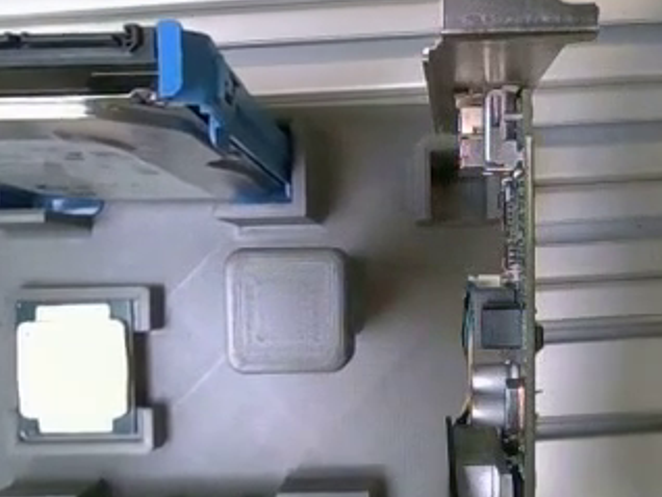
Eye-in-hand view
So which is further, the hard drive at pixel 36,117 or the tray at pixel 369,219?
The tray.

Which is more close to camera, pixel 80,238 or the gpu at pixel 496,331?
The gpu at pixel 496,331.

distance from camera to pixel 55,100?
19.0 centimeters.

